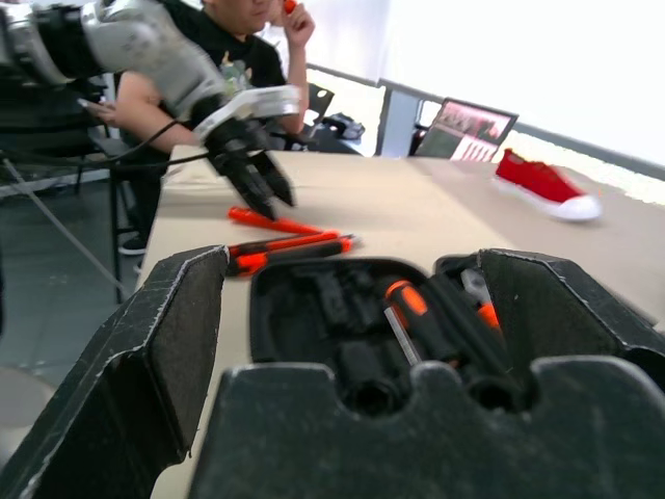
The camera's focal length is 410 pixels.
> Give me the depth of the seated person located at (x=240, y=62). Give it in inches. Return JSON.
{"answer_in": 38.3}
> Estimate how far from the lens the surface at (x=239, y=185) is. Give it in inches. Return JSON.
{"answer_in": 15.6}
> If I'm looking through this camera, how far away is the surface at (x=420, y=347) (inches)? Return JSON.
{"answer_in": 10.4}
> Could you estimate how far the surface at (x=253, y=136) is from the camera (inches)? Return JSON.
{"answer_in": 15.7}
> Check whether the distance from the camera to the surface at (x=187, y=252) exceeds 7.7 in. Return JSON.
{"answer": false}
